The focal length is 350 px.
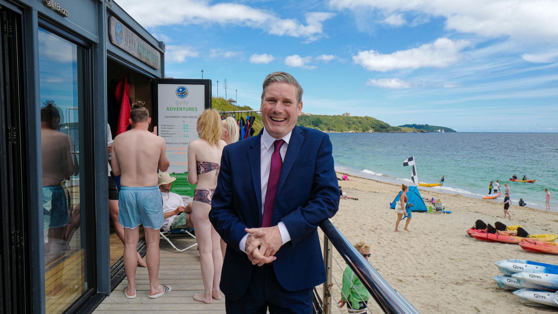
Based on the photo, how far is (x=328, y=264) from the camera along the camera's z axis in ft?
6.78

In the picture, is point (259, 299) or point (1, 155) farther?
point (1, 155)

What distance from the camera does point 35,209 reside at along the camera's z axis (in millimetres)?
2244

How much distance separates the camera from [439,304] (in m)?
6.89

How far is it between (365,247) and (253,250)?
4.31 m

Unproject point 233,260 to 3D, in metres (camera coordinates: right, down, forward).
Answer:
(-0.20, 0.46, 1.56)

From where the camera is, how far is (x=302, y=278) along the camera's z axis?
4.89 feet

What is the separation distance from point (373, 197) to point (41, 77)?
19.9 m

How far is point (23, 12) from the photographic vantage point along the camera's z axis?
2191 millimetres

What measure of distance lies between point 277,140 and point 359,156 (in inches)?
2386

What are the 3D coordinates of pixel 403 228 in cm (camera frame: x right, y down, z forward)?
(474, 273, 1323)

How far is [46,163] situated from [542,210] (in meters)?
26.0

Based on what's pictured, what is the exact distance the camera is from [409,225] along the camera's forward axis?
45.3 feet

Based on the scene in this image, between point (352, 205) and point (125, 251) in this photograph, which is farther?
point (352, 205)

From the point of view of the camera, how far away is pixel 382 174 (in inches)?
1500

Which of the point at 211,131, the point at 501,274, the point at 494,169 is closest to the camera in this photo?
the point at 211,131

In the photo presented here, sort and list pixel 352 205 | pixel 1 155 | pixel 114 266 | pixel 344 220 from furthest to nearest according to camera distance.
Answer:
pixel 352 205 → pixel 344 220 → pixel 114 266 → pixel 1 155

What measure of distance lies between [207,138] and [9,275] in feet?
5.70

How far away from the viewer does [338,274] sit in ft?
25.2

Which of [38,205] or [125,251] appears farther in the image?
[125,251]

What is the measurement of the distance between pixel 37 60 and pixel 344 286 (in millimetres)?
3986

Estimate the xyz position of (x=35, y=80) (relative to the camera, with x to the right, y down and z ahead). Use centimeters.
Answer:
(-156, -49, 223)

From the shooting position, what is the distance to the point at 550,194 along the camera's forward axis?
28.3 meters
